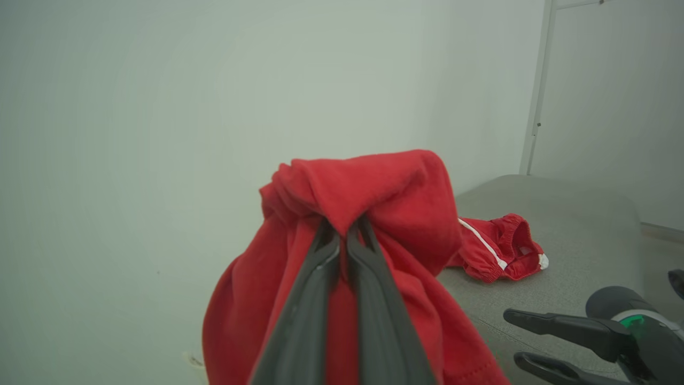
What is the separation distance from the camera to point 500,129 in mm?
1200

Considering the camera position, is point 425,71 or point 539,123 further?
point 539,123

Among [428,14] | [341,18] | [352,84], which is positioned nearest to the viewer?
[341,18]

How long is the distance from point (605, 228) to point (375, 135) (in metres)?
0.669

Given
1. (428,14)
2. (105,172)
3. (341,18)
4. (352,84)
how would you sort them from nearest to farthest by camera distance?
(105,172)
(341,18)
(352,84)
(428,14)

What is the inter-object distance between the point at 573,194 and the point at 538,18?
0.715 metres

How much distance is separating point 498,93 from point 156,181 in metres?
1.271

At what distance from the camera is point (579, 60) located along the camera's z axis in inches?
36.92

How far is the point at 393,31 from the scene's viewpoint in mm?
624

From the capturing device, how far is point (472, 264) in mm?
486

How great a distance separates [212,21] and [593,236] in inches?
37.25

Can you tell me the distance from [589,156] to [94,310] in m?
1.538

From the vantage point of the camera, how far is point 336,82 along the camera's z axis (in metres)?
0.569

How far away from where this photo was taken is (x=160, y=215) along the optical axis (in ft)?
1.353

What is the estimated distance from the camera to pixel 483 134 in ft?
3.606

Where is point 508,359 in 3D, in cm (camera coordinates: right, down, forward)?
(26.4, 24.8, 40.2)

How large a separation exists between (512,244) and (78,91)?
0.759 meters

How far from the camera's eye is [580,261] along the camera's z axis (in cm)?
53.3

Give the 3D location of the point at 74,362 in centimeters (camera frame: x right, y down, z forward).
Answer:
(-42.6, 25.0, 37.3)

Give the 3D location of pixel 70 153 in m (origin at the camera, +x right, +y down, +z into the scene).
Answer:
(-0.364, -0.069, 0.322)

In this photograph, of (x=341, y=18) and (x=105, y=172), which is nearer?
(x=105, y=172)

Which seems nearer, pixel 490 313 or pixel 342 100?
pixel 490 313

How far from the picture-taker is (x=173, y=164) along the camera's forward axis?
409mm
